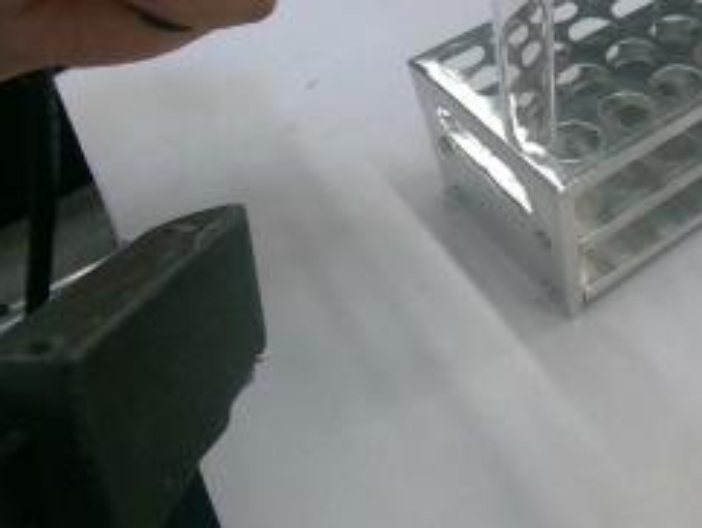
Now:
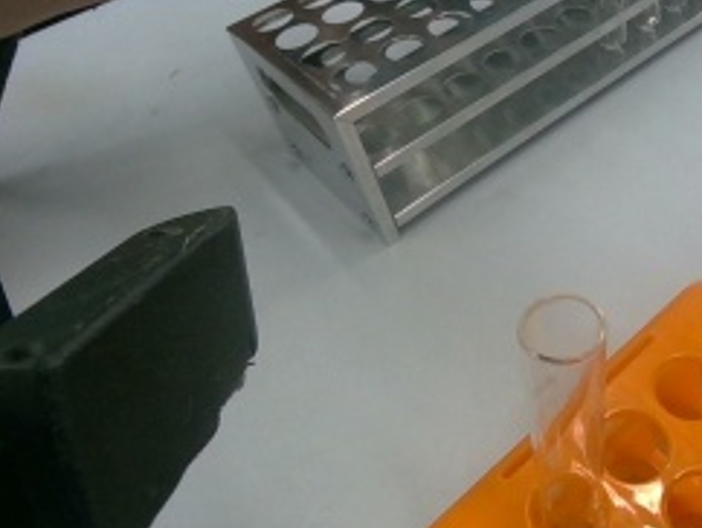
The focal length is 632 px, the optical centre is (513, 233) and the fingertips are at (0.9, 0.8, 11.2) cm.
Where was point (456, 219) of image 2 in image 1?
[648, 296]
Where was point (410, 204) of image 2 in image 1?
[603, 277]
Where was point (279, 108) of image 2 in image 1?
[455, 151]
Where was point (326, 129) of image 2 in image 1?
[532, 194]
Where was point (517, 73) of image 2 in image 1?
out of view
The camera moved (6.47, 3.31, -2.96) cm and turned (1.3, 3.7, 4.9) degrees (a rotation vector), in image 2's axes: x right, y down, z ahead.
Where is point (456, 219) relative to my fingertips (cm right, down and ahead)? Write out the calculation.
In image 1: (648, 296)
Lens distortion: small
Corrected for the turn = (648, 296) rotated by (-1.3, -3.7, -4.9) degrees = (612, 300)
Parallax in x = 612 − 456 = 156 px
Pixels from centre = 612 − 513 = 99 px
Depth = (focal length × move right − pixels from centre × move ahead) ÷ parallax = (632 × 6.47 − 99 × (-2.96)) ÷ 156 = (4089.04 − (-293.04)) ÷ 156 = 4382.08 ÷ 156 = 28.1 cm
Right of the camera = (x − centre x) × depth ÷ focal length = (456 − 513) × 28.1 ÷ 632 = -2.5 cm
Down from the camera = (y − centre y) × depth ÷ focal length = (219 − 233) × 28.1 ÷ 632 = -0.6 cm
Offset = (right, down, depth) − fingertips = (-2.5, -0.6, 28.1) − (0.9, 0.8, 11.2) = (-3.4, -1.4, 16.9) cm
Between the fingers? no
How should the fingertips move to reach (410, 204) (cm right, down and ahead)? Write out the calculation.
In image 1: (603, 277)
Lens distortion: small
Corrected for the turn = (603, 277) rotated by (-1.3, -3.7, -4.9) degrees = (566, 285)
Parallax in x = 566 − 410 = 156 px
Pixels from centre = 566 − 513 = 53 px
Depth = (focal length × move right − pixels from centre × move ahead) ÷ parallax = (632 × 6.47 − 53 × (-2.96)) ÷ 156 = (4089.04 − (-156.88)) ÷ 156 = 4245.92 ÷ 156 = 27.2 cm
Right of the camera = (x − centre x) × depth ÷ focal length = (410 − 513) × 27.2 ÷ 632 = -4.4 cm
Down from the camera = (y − centre y) × depth ÷ focal length = (204 − 233) × 27.2 ÷ 632 = -1.2 cm
Offset = (right, down, depth) − fingertips = (-4.4, -1.2, 27.2) − (0.9, 0.8, 11.2) = (-5.3, -2.0, 16.0) cm
Between the fingers? no
